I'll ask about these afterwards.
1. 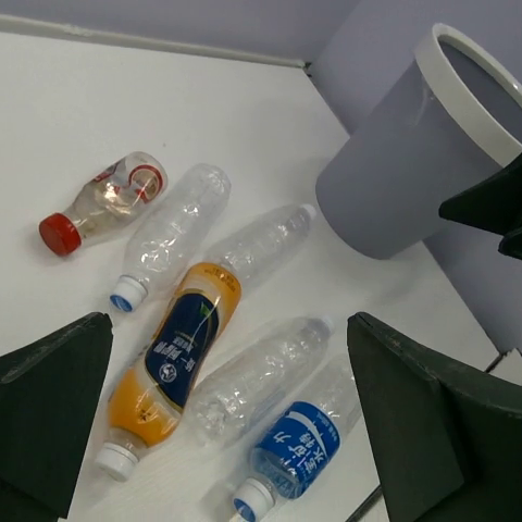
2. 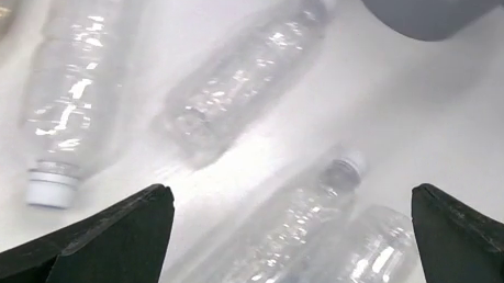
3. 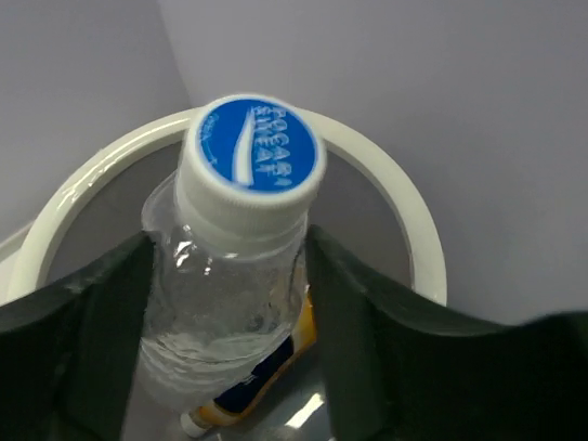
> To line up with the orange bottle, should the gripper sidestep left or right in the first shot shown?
Left
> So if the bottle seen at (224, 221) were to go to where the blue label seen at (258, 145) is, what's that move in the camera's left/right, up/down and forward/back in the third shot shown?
0.8 centimeters to the right / 1.8 centimeters up / 0.1 centimeters forward
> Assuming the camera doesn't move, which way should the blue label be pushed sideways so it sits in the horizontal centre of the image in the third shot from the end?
Right
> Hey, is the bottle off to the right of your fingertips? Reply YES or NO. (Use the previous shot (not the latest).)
NO
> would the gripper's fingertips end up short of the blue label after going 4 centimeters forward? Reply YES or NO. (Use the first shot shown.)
YES
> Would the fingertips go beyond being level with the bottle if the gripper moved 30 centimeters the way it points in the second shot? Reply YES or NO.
YES
